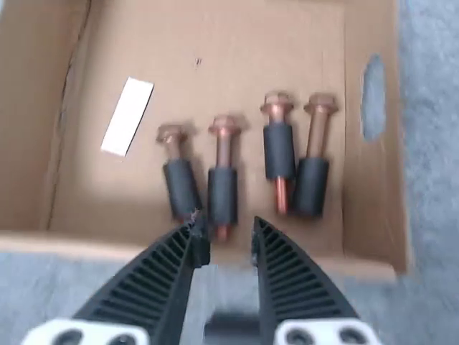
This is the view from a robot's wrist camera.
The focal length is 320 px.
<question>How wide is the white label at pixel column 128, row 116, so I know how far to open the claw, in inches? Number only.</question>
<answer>0.8</answer>
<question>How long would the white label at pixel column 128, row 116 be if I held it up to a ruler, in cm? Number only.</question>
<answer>5.3</answer>
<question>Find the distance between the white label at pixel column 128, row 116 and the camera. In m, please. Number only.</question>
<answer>0.214</answer>
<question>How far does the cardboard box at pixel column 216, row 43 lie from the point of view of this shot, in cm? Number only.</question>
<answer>22.5</answer>
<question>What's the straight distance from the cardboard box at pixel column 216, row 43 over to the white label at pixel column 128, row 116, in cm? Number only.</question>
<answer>7.9</answer>
